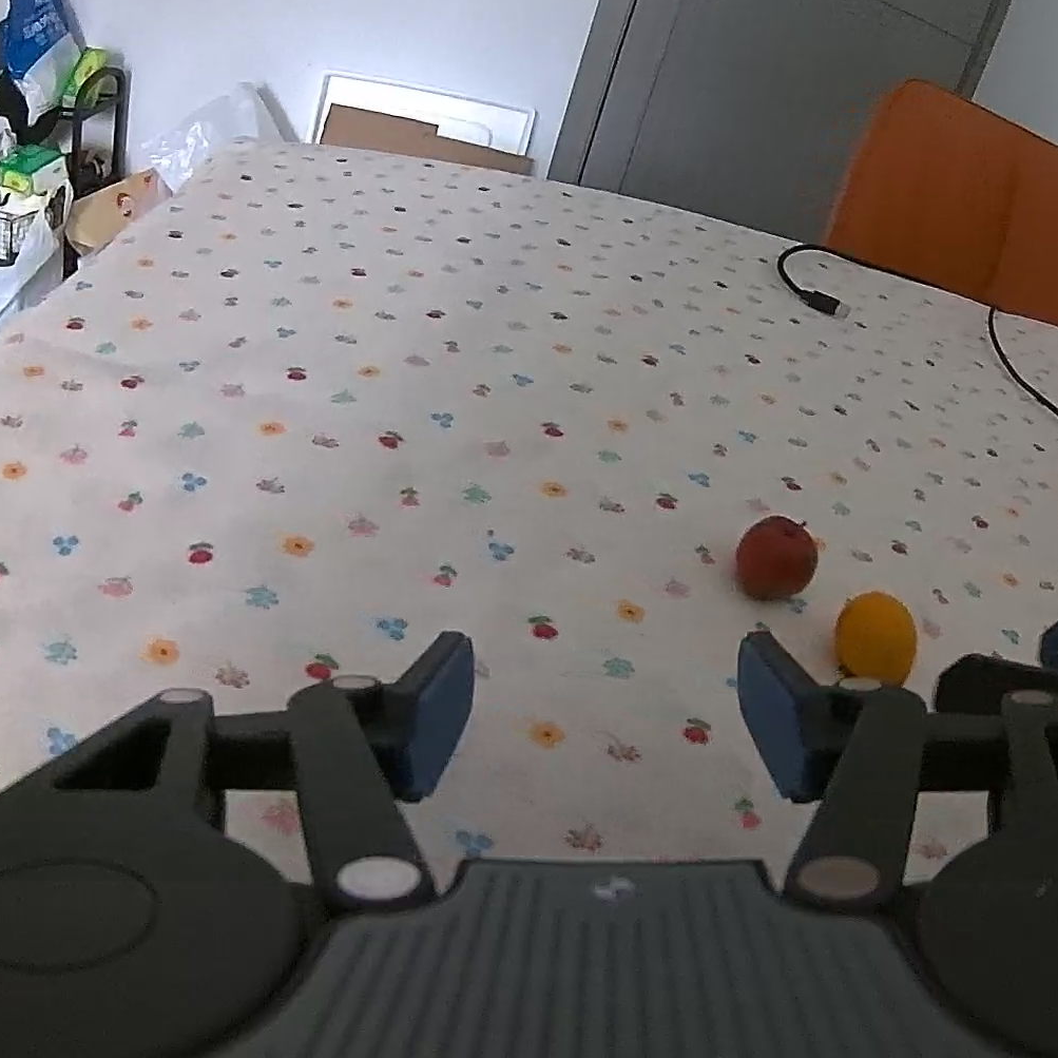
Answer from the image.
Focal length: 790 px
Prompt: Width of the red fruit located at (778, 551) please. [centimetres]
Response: about 2.4cm

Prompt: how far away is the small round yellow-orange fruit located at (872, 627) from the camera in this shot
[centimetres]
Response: about 20.7cm

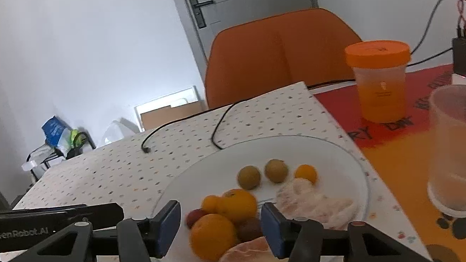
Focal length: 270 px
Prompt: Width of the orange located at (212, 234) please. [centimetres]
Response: about 4.1cm

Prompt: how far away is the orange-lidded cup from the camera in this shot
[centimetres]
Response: about 29.0cm

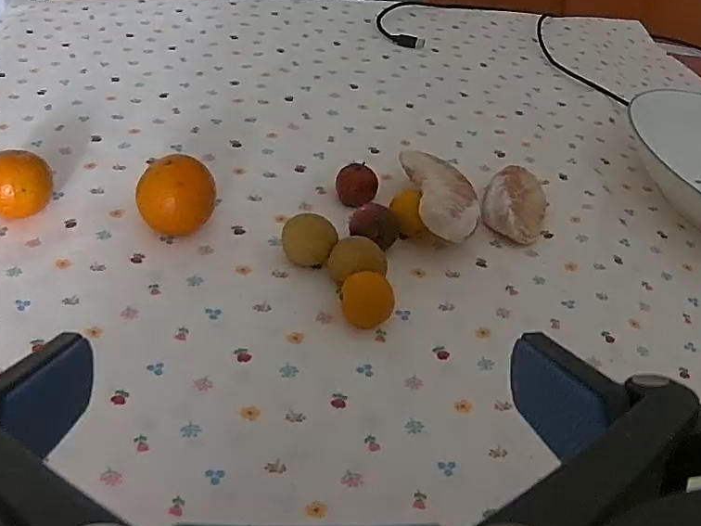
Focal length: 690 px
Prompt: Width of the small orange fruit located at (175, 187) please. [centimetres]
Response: about 4.1cm

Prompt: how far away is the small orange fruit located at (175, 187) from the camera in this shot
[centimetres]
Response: about 34.1cm

